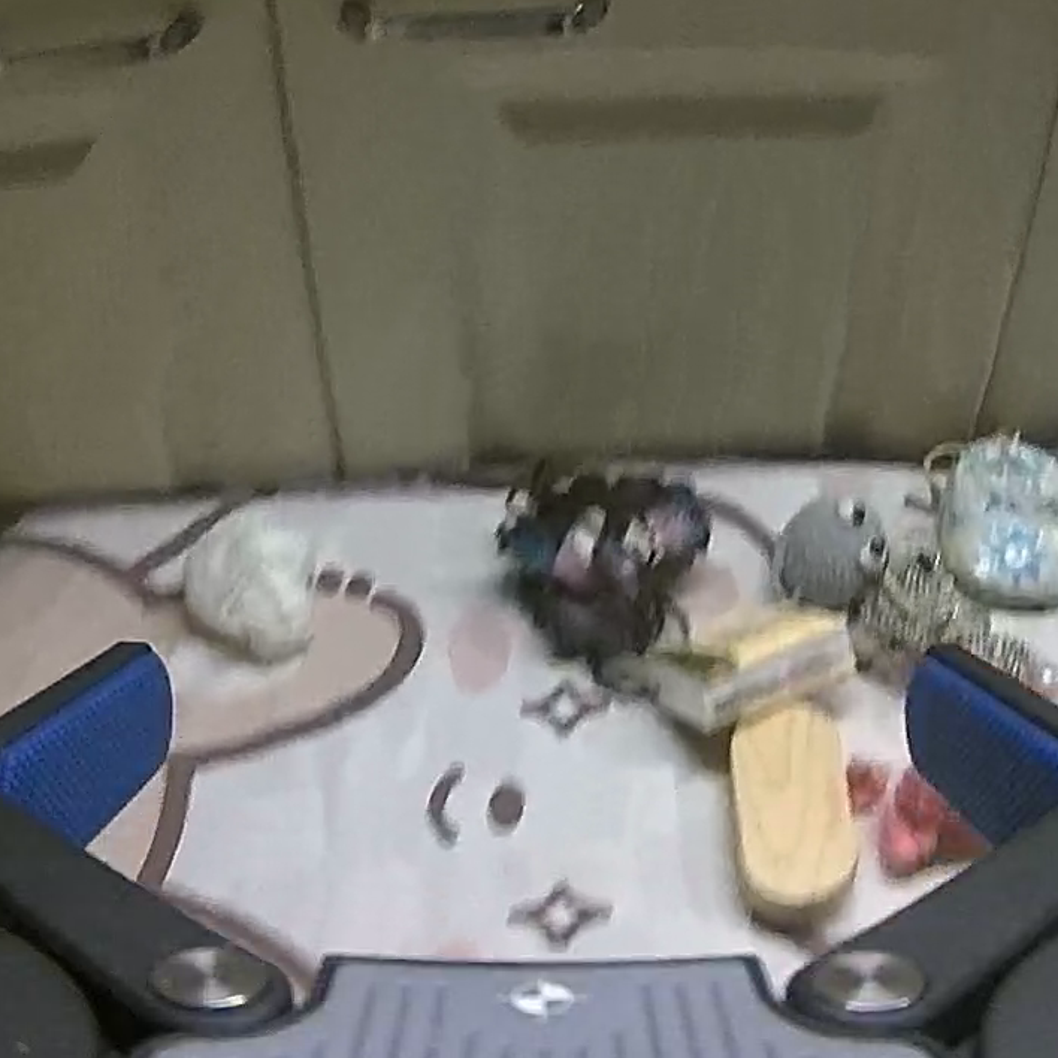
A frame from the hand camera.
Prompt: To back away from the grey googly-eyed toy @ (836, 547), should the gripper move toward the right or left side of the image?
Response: left

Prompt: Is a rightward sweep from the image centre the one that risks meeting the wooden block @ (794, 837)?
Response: yes

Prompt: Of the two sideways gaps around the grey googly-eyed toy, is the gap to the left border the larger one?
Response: yes

